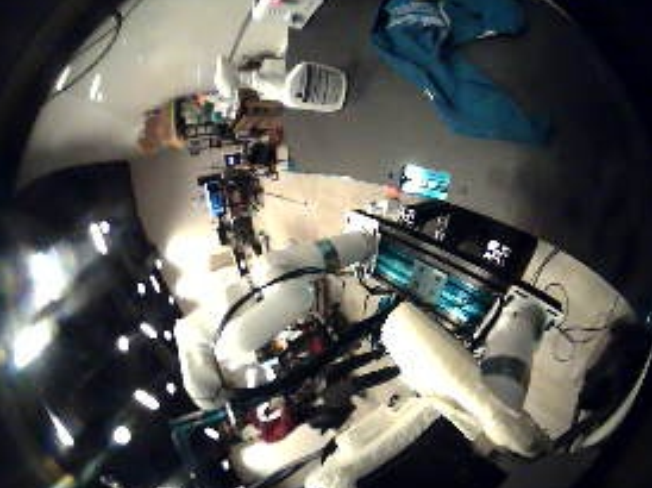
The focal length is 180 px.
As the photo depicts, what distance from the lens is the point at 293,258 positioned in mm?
393

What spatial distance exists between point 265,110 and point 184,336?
1470 millimetres

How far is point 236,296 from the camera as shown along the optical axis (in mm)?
341

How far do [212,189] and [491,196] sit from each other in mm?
4981

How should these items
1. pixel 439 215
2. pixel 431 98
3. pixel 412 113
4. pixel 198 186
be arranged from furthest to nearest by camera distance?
1. pixel 198 186
2. pixel 439 215
3. pixel 412 113
4. pixel 431 98

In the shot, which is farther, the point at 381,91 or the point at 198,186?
the point at 198,186

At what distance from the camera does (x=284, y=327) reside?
1.063 ft

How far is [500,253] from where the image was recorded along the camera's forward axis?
0.873 ft

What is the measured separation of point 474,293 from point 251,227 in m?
5.323

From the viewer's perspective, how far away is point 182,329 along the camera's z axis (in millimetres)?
319

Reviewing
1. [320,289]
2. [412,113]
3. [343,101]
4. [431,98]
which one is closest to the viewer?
[431,98]

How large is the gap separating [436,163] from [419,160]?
0.102 ft

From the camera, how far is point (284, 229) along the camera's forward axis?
3224 millimetres

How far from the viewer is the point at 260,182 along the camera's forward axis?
3.774 meters

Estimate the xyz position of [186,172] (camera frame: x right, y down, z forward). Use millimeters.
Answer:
(-3778, -1947, 3963)

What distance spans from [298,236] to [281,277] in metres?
2.479

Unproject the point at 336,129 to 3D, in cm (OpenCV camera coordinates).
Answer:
(2.4, -29.1, 41.2)

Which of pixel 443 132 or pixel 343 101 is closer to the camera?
pixel 443 132

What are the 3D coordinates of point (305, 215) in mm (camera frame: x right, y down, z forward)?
(-274, -385, 2408)

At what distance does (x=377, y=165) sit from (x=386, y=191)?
0.995m

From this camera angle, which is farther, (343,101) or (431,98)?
(343,101)

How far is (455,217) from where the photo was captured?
60.2cm

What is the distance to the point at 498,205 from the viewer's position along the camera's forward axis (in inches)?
7.04
